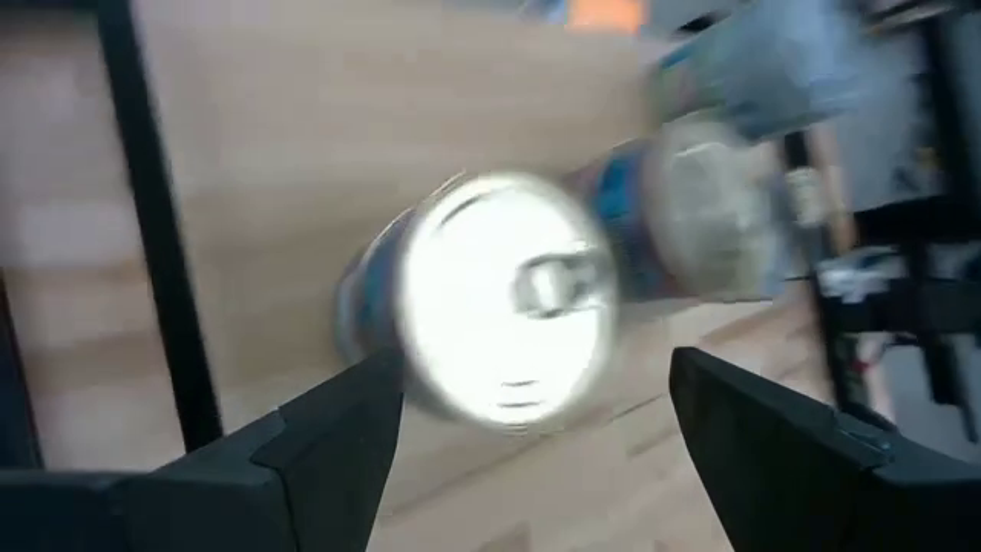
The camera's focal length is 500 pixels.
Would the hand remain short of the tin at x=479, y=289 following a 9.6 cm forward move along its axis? No
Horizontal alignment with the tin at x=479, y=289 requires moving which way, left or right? Left
